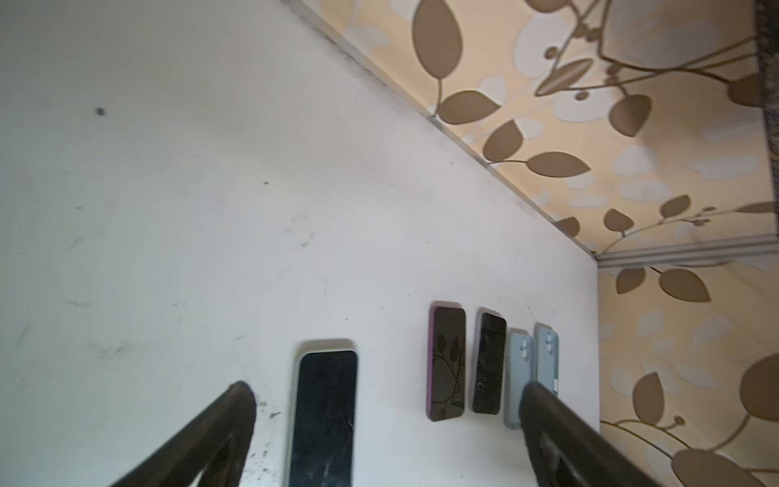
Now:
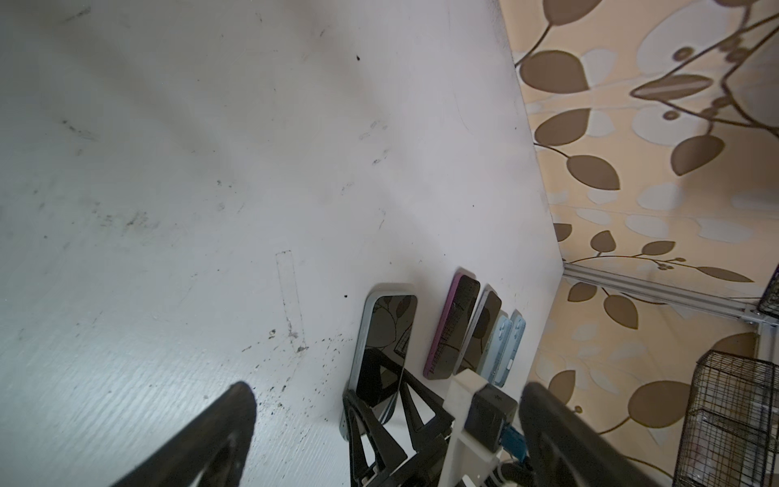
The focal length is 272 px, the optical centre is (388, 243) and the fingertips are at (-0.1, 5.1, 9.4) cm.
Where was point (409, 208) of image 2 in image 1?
[350, 268]
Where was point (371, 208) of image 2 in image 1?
[310, 280]
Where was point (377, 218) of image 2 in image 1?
[319, 285]
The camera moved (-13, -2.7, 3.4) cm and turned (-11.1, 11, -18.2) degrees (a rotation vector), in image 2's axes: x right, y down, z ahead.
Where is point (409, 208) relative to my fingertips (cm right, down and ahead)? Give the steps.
Match in image 1: (350, 268)
Lens distortion: small
Without the rotation = (350, 268) rotated by (11.1, -11, 18.2) degrees = (297, 193)
Parallax in x = 297 - 409 = -112 px
Pixels from centre = 297 - 388 = -91 px
Depth = (focal length * move right - pixels from centre * move ahead) / parallax = (272 * (-13) - (-91) * 3.4) / (-112) = (-3536 - (-309.4)) / (-112) = -3226.6 / (-112) = 28.8 cm
Right of the camera: about 2.2 cm
Down from the camera: about -3.4 cm
From the fingertips = (right, down, depth) - fingertips = (2.2, -3.4, 28.8) - (-0.1, 5.1, 9.4) = (2.3, -8.5, 19.4) cm
Is that point where the fingertips would close? no
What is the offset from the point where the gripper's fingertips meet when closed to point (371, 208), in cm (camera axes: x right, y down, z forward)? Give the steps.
Match in image 1: (310, 280)
Lens distortion: small
Without the rotation = (310, 280) rotated by (11.1, -11, 18.2) degrees = (250, 192)
Parallax in x = 250 - 371 = -121 px
Pixels from centre = 250 - 388 = -138 px
Depth = (focal length * move right - pixels from centre * move ahead) / parallax = (272 * (-13) - (-138) * 3.4) / (-121) = (-3536 - (-469.2)) / (-121) = -3066.8 / (-121) = 25.3 cm
Right of the camera: about -1.7 cm
Down from the camera: about -3.1 cm
From the fingertips = (right, down, depth) - fingertips = (-1.7, -3.1, 25.3) - (-0.1, 5.1, 9.4) = (-1.6, -8.2, 15.9) cm
Is that point where the fingertips would close? no
